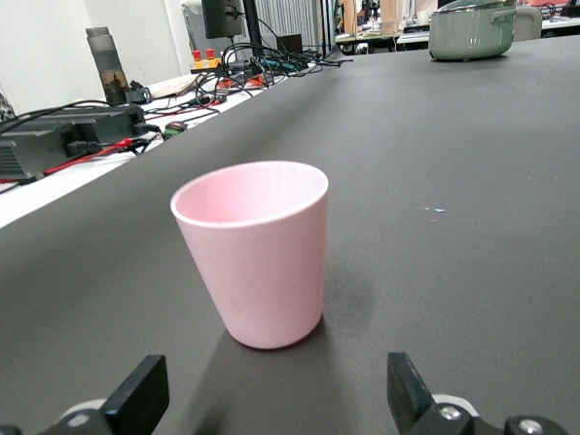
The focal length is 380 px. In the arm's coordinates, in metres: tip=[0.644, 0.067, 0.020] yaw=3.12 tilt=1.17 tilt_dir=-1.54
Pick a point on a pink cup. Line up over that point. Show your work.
Pink cup: at (269, 274)
Where the gripper would land: (285, 403)
Gap right in the picture ~ -0.001 m
Gap up in the picture ~ 0.026 m
Picture right, in the arm's axes = (cos(yaw), sin(yaw)) = (cos(3.12), sin(3.12)) = (-1.000, 0.022)
Picture up, in the arm's axes = (-sin(yaw), cos(yaw)) = (-0.022, -1.000)
Move = gap right * picture right + gap up * picture up = -0.001 * (-1.000, 0.022) + 0.026 * (-0.022, -1.000) = (0.000, -0.026) m
Target = tip + move = (0.644, 0.067) + (0.000, -0.026) = (0.644, 0.041) m
Distance to move = sqrt(0.000**2 + (-0.026)**2) = 0.026 m
Lined up before moving (within 0.02 m)? 0.026 >= 0.02, so no
